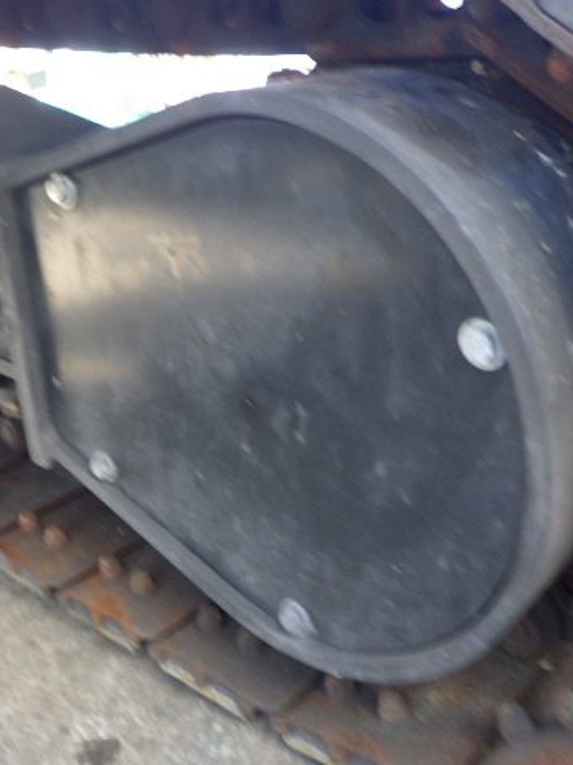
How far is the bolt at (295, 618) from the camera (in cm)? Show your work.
Edge pixels: (283, 599), (312, 638)
Actual size ≈ 4.0 cm
Size in pixels = √((312 − 283)² + (638 − 599)²) = 49 px
Focal length ≈ 820 px
Distance = focal length × actual size ÷ size in pixels = 820 × 4.0 ÷ 49 = 66.9 cm
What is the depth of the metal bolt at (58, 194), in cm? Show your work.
Edge pixels: (62, 173), (62, 209)
Actual size ≈ 3.1 cm
Size in pixels = 209 − 173 = 36 px
Distance = focal length × actual size ÷ size in pixels = 820 × 3.1 ÷ 36 = 70.6 cm
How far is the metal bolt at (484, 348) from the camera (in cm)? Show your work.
Edge pixels: (470, 318), (490, 372)
Actual size ≈ 3.3 cm
Size in pixels = √((490 − 470)² + (372 − 318)²) = 58 px
Distance = focal length × actual size ÷ size in pixels = 820 × 3.3 ÷ 58 = 46.7 cm
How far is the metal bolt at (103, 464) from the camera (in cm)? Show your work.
Edge pixels: (104, 451), (104, 482)
Actual size ≈ 3.0 cm
Size in pixels = 482 − 451 = 31 px
Distance = focal length × actual size ÷ size in pixels = 820 × 3.0 ÷ 31 = 79.4 cm
